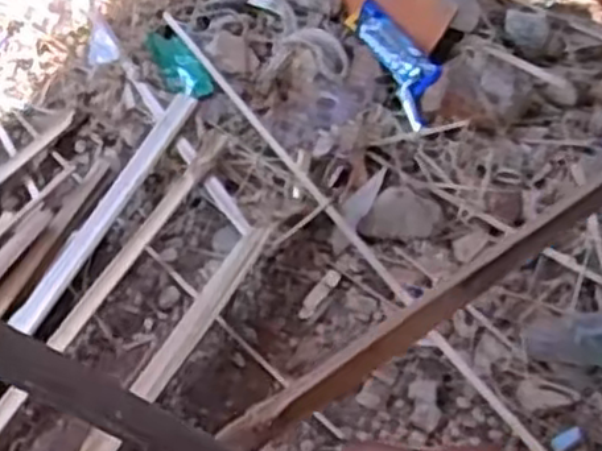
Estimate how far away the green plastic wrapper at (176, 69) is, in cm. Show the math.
Endpoints: (151, 32), (200, 99)
Actual span ≈ 10.4 cm
Span in the image = √((200 - 151)² + (99 - 32)²) = 83 px
Focal length ≈ 920 px
Depth = focal length · actual span / span in the image = 920 · 10.4 / 83 = 115.3 cm
